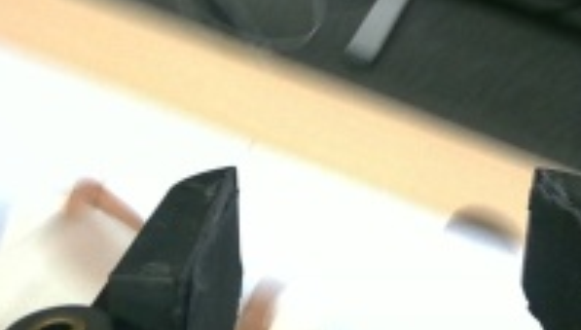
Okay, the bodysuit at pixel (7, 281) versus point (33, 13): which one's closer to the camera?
bodysuit at pixel (7, 281)

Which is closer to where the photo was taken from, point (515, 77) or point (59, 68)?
point (59, 68)

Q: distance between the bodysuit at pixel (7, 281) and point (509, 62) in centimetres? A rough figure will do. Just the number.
138

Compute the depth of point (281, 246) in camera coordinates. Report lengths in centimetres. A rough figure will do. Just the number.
33

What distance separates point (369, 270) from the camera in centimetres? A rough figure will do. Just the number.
32

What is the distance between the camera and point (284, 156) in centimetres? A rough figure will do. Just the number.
38

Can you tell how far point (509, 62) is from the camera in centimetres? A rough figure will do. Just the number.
147

